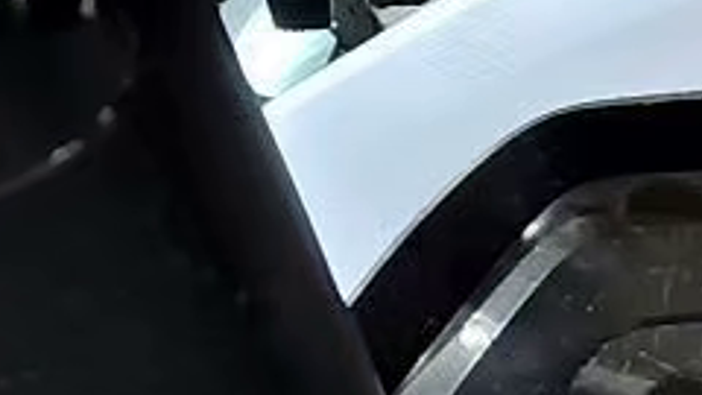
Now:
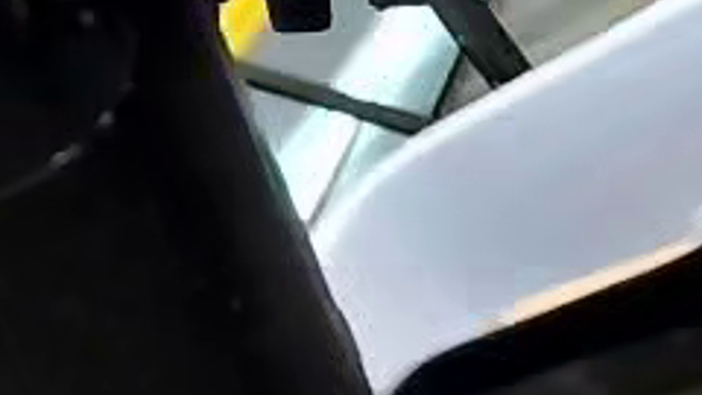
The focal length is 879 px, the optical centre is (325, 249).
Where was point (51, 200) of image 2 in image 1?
on the gripper
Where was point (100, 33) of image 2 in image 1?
on the gripper
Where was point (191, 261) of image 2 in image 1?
on the gripper
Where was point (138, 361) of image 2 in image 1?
on the gripper
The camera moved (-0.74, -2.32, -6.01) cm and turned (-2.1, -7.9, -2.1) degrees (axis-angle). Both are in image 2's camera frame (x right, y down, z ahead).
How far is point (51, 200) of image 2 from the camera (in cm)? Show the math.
Same point in image 1: it moves with the camera, so can't triangulate
Depth ≈ 6.1 cm
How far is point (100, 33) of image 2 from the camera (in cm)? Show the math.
Same point in image 1: it moves with the camera, so can't triangulate
Depth ≈ 6.0 cm
